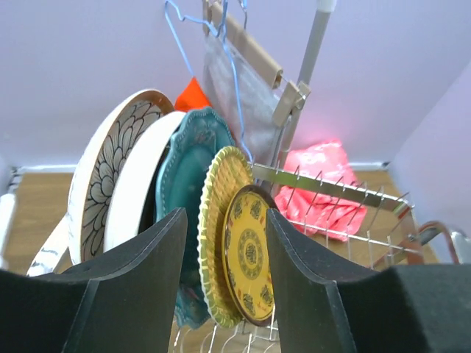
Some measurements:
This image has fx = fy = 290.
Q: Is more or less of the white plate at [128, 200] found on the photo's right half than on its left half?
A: Less
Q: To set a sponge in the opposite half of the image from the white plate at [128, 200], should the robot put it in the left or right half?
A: Right
